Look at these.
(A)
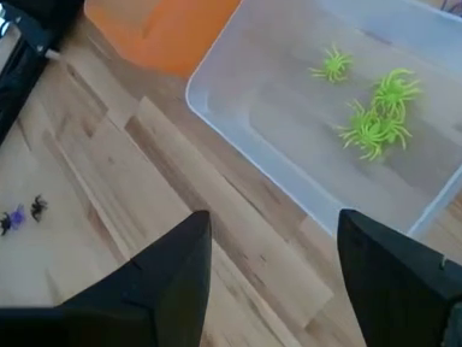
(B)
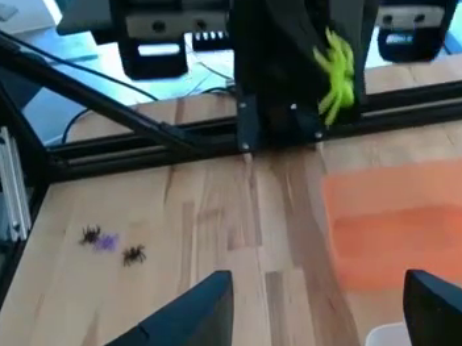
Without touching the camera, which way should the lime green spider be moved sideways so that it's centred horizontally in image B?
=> left
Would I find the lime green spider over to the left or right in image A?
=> right
